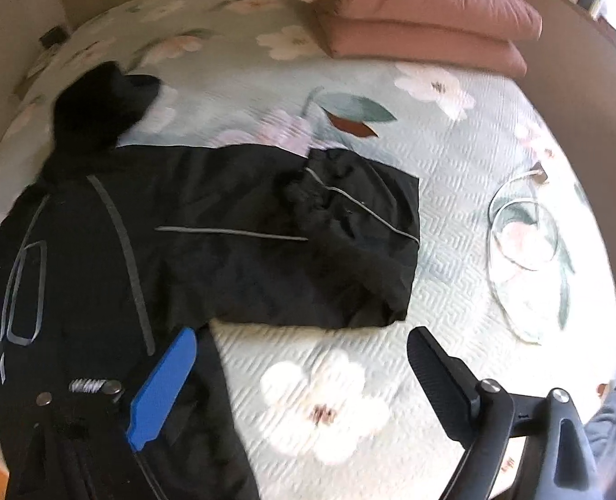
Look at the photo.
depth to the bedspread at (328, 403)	28cm
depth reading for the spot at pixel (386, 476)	25cm
